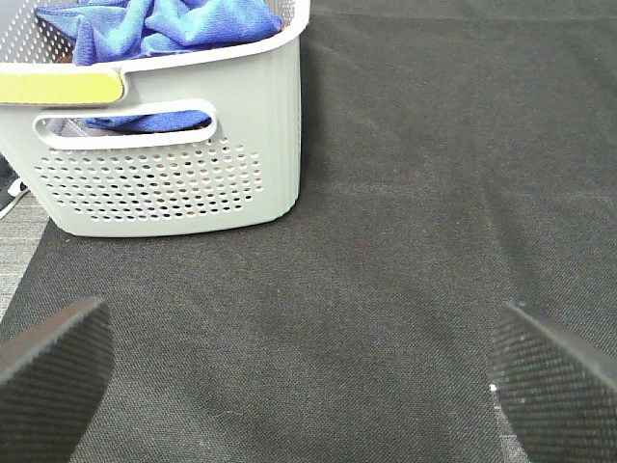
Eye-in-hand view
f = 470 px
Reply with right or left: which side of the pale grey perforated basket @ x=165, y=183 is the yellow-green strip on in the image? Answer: left
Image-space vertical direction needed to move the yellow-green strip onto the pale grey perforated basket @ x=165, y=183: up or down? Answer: down
